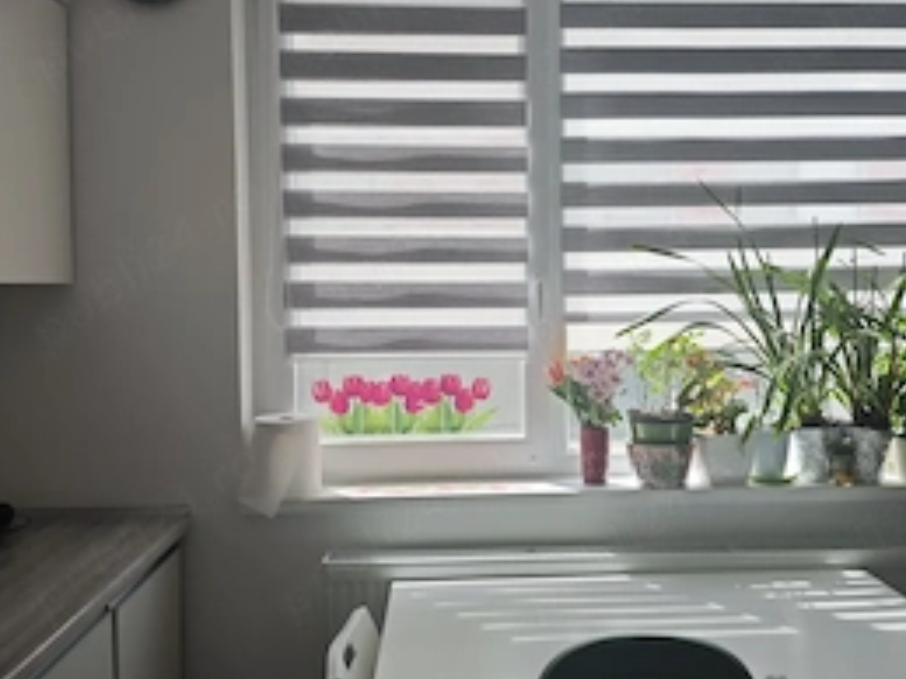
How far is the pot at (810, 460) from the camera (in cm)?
265.9
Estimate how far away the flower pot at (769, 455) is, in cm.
264.9
